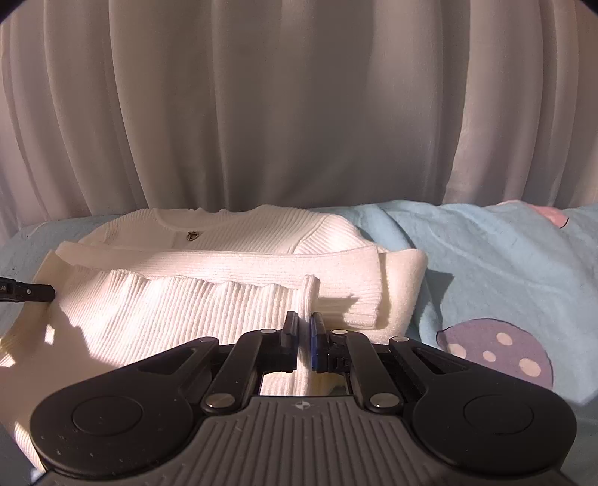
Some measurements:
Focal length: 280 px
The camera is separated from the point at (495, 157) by 34cm.
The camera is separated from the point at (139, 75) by 30cm.
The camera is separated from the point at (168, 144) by 39cm.
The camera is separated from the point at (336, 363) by 10cm.
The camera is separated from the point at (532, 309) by 17cm.
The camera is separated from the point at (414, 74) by 30cm.
